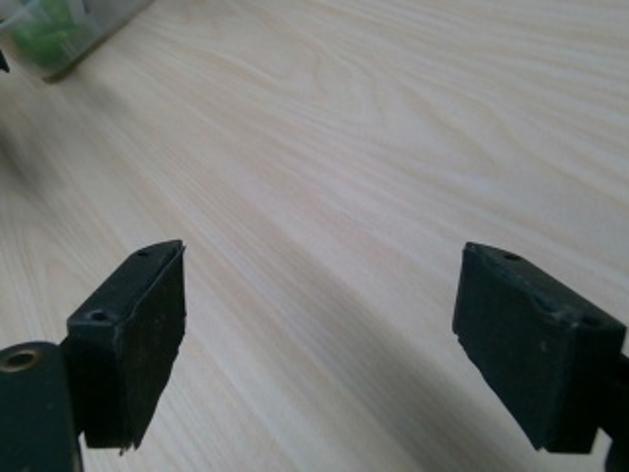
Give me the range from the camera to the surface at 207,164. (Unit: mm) 222 mm.
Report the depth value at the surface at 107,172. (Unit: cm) 24 cm.
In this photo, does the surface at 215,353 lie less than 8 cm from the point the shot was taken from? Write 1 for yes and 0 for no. 0
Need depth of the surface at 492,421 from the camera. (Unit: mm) 135 mm.
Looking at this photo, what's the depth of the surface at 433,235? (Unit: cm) 17 cm.
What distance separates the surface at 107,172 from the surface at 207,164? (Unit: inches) 3 in.
